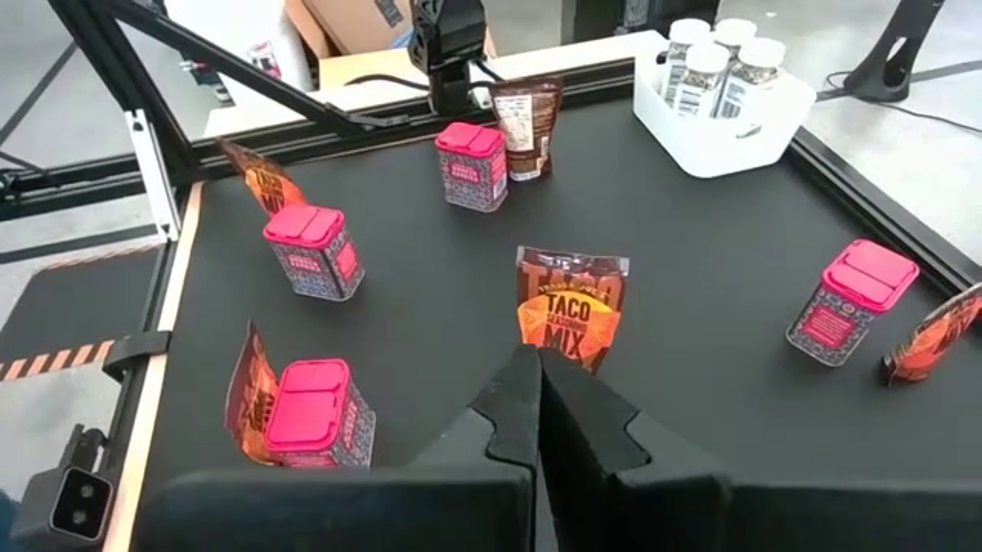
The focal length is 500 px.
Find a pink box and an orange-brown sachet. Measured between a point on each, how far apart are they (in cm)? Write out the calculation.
Pink box: pixel (867, 276), depth ~ 36.8 cm
Orange-brown sachet: pixel (571, 282), depth ~ 35.9 cm
Difference in the image plane ~ 22.4 cm
Depth difference = 36.8 - 35.9 = 0.9 cm
Distance = sqrt(difference in the image plane**2 + depth difference**2) = sqrt(22.4**2 + 0.9**2) = 22.4 cm
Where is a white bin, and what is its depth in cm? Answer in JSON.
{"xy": [711, 144], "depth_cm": 54.5}
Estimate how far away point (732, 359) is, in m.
0.42
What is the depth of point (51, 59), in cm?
292.6
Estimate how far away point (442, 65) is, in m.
0.61
